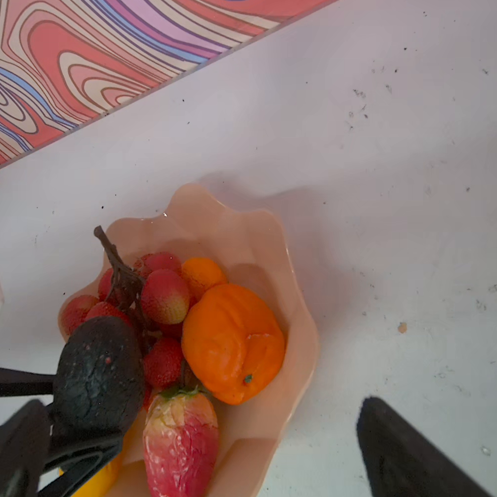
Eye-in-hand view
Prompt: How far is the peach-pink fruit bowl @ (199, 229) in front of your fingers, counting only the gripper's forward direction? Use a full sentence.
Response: Looking down the gripper's axis, the fingertips are behind the peach-pink fruit bowl by 23.5 cm.

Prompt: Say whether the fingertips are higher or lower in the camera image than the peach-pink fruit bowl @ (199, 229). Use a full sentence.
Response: In the camera image, the fingertips appear lower than the peach-pink fruit bowl @ (199, 229).

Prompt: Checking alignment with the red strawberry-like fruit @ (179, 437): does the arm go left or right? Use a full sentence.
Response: To reach the red strawberry-like fruit @ (179, 437), the hand has to go left.

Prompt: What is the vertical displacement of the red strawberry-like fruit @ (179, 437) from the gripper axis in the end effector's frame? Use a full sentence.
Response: The end-effector-frame vertical offset from the gripper line to the red strawberry-like fruit @ (179, 437) comes out to 12.2 cm down.

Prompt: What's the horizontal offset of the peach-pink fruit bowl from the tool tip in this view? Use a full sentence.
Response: Compared with the fingertips, the peach-pink fruit bowl sits off to the side by 0.2 cm right.

